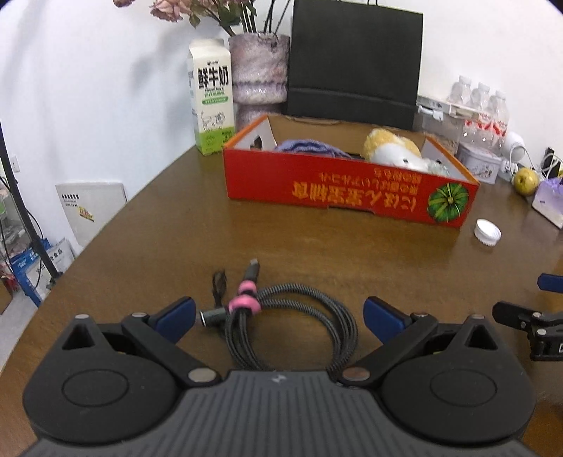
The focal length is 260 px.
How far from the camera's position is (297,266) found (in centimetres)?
24.1

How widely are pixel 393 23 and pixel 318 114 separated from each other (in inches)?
9.72

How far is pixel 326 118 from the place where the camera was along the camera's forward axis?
46.8cm

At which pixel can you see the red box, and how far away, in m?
(348, 192), 0.300 m

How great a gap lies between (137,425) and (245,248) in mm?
226

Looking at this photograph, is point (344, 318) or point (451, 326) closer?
point (451, 326)

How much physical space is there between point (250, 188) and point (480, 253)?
304 millimetres

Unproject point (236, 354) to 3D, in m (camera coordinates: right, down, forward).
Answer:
(-0.028, 0.078, 0.156)

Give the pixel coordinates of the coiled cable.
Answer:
(292,327)

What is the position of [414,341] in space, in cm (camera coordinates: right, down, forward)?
(4.4, 3.6, 7.4)

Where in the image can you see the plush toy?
(394, 151)

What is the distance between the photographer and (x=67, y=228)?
921 mm

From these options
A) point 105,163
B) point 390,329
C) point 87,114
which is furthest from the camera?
point 105,163

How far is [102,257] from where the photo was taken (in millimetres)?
242

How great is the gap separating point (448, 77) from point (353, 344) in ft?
2.12

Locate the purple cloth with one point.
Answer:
[310, 146]

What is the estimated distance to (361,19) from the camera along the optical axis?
1.134ft

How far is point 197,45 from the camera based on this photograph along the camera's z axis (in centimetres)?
38.1

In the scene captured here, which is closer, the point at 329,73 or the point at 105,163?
the point at 329,73

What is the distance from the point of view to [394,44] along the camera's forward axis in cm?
35.6

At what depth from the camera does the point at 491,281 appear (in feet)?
0.71
